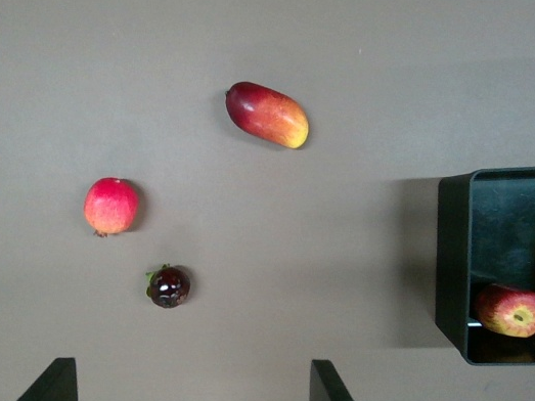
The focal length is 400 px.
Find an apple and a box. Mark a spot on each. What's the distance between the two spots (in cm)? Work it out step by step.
Apple: at (508, 310), depth: about 51.1 cm
Box: at (455, 268), depth: about 51.0 cm
Difference in the image plane: about 8.9 cm
Depth difference = 51.1 - 51.0 = 0.1 cm
Straight-line distance = sqrt(difference in the image plane^2 + depth difference^2) = sqrt(8.9^2 + 0.1^2) = 8.9 cm
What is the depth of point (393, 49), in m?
0.540
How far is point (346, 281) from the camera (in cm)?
59.0
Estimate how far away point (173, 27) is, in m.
0.564
